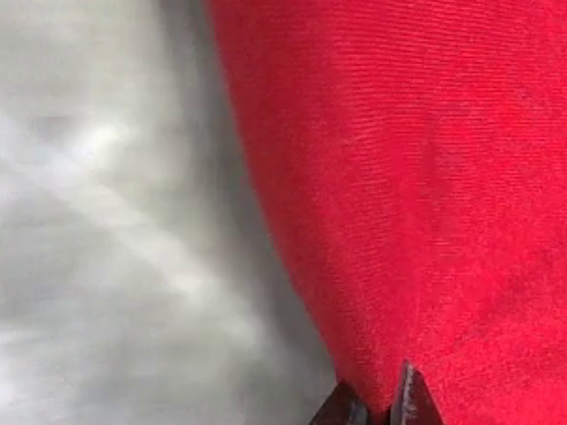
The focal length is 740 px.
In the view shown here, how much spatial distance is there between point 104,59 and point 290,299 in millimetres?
55

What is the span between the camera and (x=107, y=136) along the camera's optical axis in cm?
13.3

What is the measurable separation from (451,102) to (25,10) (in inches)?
2.86

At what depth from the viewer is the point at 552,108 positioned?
0.489 feet

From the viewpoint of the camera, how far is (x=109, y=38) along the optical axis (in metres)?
0.130

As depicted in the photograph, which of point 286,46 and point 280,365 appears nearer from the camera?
point 286,46

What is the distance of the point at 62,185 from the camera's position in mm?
134

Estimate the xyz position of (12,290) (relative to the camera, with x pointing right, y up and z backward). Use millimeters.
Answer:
(-46, -14, -136)

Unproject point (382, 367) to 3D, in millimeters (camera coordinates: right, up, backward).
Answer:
(19, -30, -140)

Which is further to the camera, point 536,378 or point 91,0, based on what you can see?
point 536,378

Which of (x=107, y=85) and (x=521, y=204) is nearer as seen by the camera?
(x=107, y=85)

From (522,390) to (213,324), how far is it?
0.073 meters

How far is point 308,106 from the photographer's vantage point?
12.8cm

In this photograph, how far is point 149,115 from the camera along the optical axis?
0.440 ft

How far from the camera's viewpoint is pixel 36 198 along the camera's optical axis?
0.134m

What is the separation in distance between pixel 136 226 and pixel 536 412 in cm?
10.1

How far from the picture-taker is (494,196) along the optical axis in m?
0.149

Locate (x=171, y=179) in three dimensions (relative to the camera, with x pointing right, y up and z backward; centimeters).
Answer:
(-1.9, 0.5, -13.8)

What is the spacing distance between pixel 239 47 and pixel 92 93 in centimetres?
2.5

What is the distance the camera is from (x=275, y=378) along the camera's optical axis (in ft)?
0.501

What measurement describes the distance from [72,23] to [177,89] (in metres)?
0.019
